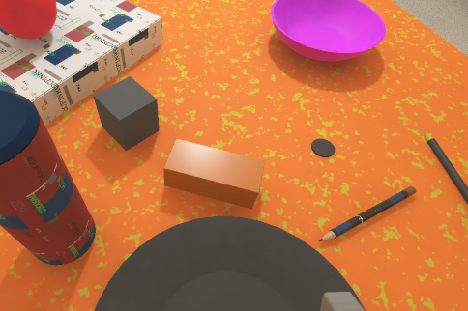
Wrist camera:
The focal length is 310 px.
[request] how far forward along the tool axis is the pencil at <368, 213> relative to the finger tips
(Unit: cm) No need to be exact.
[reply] Approx. 17 centimetres.
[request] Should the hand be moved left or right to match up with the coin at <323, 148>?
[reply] Right.
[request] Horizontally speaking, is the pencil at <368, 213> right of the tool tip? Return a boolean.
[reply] True
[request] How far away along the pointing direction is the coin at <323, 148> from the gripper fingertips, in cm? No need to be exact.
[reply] Approx. 24 centimetres.
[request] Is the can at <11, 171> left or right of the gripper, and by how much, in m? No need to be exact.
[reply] 0.07 metres to the left.
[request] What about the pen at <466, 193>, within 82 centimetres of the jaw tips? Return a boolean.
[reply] True
